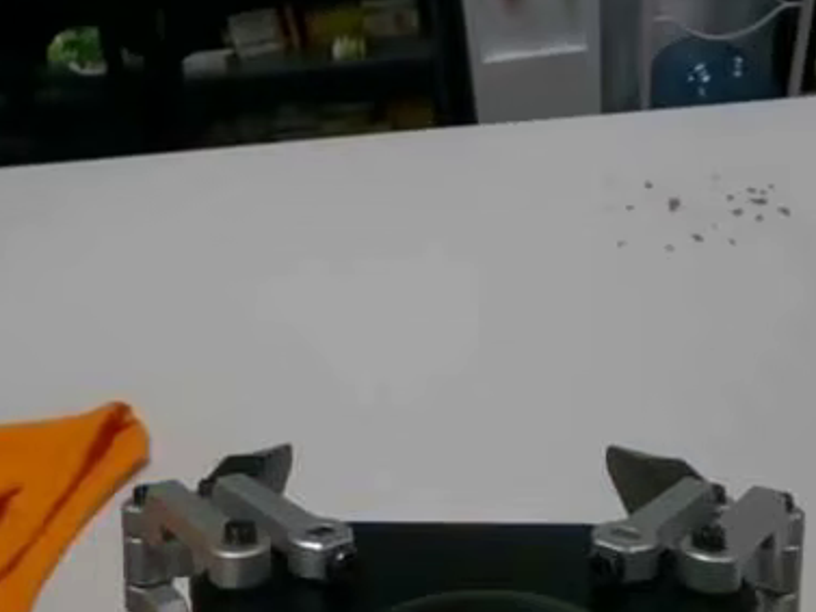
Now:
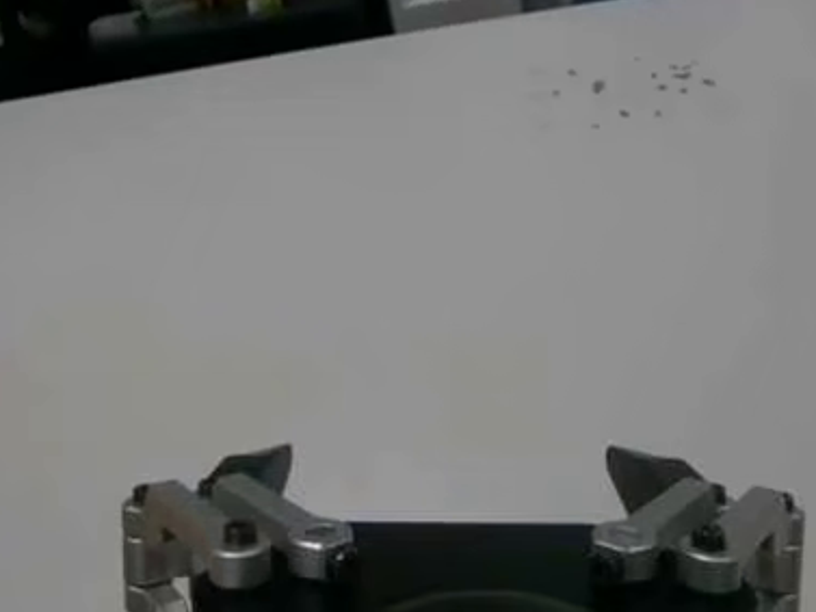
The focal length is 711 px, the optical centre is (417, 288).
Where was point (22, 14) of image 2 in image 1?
[125, 50]
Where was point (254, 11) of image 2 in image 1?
[338, 56]
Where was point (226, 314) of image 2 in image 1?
[303, 407]
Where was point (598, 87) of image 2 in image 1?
[673, 205]
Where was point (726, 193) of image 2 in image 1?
[793, 334]
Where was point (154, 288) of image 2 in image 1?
[238, 371]
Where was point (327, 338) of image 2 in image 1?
[396, 444]
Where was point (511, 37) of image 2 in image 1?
[591, 138]
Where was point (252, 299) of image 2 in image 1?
[328, 394]
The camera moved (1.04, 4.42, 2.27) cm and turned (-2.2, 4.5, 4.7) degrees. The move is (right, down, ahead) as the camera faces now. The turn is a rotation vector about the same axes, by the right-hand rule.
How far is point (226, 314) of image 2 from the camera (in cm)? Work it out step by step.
Same point in image 1: (303, 407)
Lens distortion: small
Without the rotation = (303, 407) rotated by (2.2, -4.5, -4.7) degrees = (255, 392)
Disparity in y = 392 - 314 = 78 px
Pixels from centre = 392 - 288 = 104 px
Depth = (focal length * move down - pixels from centre * move ahead) / disparity = (711 * 4.42 - 104 * 2.27) / 78 = (3142.62 - 236.08) / 78 = 2906.54 / 78 = 37.3 cm
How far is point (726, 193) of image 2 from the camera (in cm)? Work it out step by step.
Same point in image 1: (793, 334)
Lens distortion: small
Without the rotation = (793, 334) rotated by (2.2, -4.5, -4.7) degrees = (725, 278)
Disparity in y = 278 - 193 = 85 px
Pixels from centre = 278 - 288 = -10 px
Depth = (focal length * move down - pixels from centre * move ahead) / disparity = (711 * 4.42 - (-10) * 2.27) / 85 = (3142.62 - (-22.7)) / 85 = 3165.32 / 85 = 37.2 cm
